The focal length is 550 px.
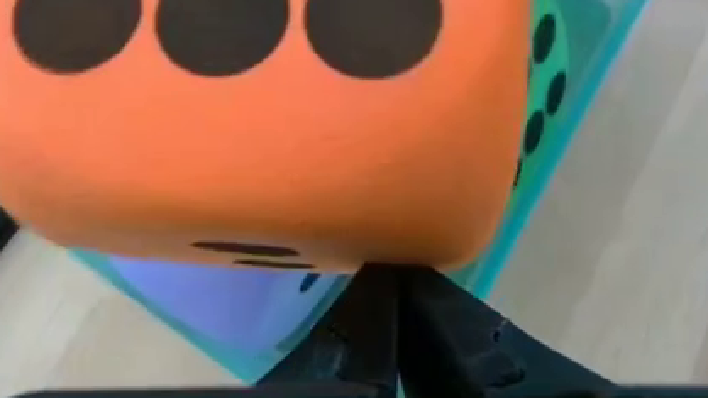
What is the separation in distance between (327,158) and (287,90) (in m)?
0.011

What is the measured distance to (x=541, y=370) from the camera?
0.206 ft

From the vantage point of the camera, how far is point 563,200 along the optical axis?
0.806 ft

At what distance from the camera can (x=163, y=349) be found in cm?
25.0

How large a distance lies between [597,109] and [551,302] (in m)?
0.095

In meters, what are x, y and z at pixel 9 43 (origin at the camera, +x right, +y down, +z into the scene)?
(-0.051, -0.023, 0.079)

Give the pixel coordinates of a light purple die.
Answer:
(239,295)

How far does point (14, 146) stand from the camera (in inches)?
3.10

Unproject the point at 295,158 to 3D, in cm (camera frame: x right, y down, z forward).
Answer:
(-0.8, -0.6, 7.8)

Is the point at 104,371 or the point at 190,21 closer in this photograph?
the point at 190,21

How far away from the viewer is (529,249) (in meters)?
0.241

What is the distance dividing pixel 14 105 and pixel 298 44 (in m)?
0.043

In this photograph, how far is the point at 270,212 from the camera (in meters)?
0.081

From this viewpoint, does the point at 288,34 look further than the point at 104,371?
No

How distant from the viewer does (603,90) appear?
0.261 m

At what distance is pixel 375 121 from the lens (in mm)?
78

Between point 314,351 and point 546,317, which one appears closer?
point 314,351

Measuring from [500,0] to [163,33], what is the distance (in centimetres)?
5.0
